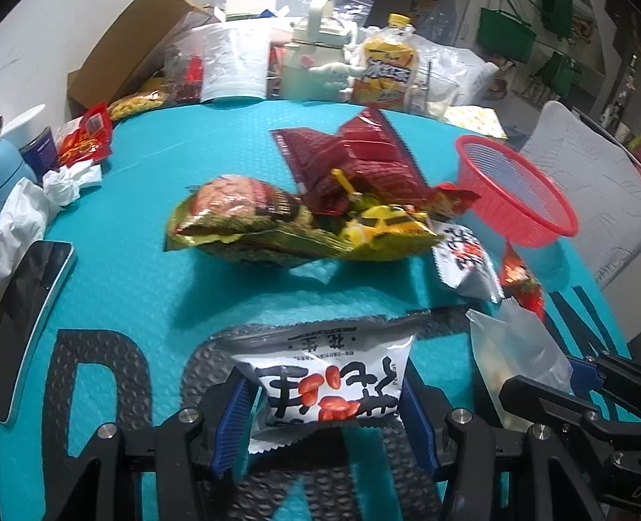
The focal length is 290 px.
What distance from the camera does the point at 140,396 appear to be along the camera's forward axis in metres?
0.119

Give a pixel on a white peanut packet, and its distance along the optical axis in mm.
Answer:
(328, 381), 93 mm

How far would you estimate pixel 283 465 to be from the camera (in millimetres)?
112

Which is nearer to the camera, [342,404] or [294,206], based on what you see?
[342,404]

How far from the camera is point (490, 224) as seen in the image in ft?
0.872

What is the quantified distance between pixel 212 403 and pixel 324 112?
380mm

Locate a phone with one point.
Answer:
[25,320]

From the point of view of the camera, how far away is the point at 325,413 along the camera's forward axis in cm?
8.7

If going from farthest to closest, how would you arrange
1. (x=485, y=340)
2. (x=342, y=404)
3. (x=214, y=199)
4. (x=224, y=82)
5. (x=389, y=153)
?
(x=224, y=82)
(x=389, y=153)
(x=214, y=199)
(x=485, y=340)
(x=342, y=404)

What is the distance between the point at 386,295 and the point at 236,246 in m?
0.103

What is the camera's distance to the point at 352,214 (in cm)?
18.9

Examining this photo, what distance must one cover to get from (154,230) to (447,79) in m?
0.525

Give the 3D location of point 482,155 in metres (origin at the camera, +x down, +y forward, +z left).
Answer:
(-0.146, 0.327, -0.216)

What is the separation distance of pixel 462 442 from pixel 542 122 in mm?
827

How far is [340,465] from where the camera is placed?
115 millimetres

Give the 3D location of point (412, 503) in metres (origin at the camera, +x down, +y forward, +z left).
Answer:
(0.123, 0.103, -0.048)

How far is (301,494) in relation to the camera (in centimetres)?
10.3

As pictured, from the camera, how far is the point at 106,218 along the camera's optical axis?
0.645 ft

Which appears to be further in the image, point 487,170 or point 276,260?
point 487,170
